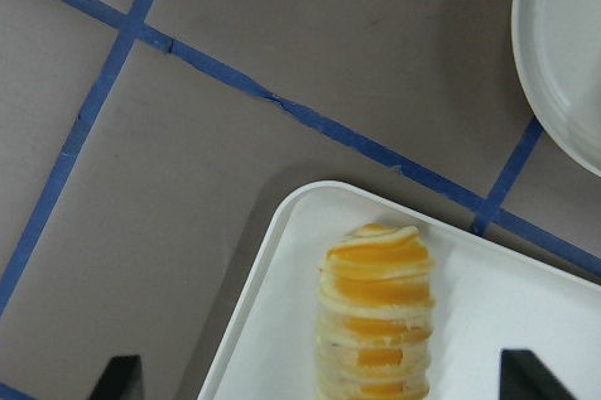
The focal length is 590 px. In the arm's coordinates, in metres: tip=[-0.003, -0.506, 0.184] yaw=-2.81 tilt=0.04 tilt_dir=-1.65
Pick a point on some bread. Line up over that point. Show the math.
Bread: at (374, 323)
Spot straight below the gripper: (290, 226)
Offset right in the image ≈ 0.042 m
Offset up in the image ≈ -0.046 m
Image right, in the arm's axes = (cos(yaw), sin(yaw)) = (cos(-2.81), sin(-2.81)) = (-0.946, -0.326)
Image up, in the arm's axes = (-sin(yaw), cos(yaw)) = (0.326, -0.946)
Move = offset right · image right + offset up · image up = 0.042 · (-0.946, -0.326) + (-0.046) · (0.326, -0.946) = (-0.055, 0.030) m
New position = tip + move = (-0.003, -0.506) + (-0.055, 0.030) = (-0.058, -0.476) m
Length of the move = √((-0.055)² + 0.030²) = 0.063 m
Lined up before the move (within 0.02 m)? 0.063 ≥ 0.02, so no
